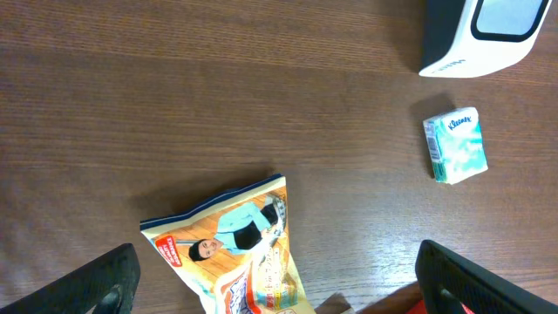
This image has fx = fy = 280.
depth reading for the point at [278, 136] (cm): 29.2
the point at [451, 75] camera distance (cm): 30.8
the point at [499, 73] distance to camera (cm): 34.2
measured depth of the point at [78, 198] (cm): 25.8
